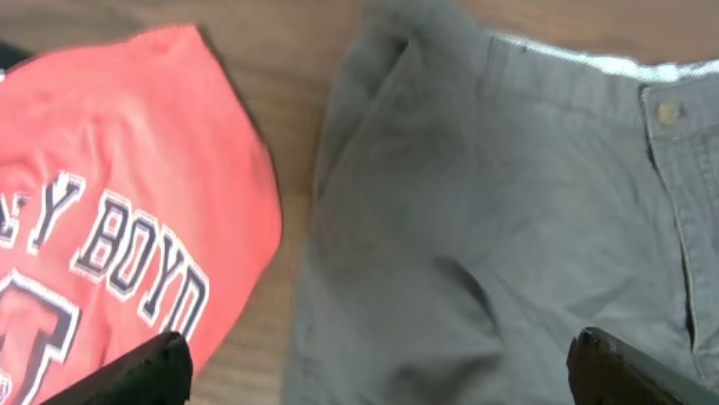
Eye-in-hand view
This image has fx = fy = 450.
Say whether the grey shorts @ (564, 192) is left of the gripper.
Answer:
No.
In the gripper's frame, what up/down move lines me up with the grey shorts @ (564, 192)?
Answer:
Down 56 mm.
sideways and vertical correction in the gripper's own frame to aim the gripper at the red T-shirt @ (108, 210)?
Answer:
Left 156 mm / down 48 mm.
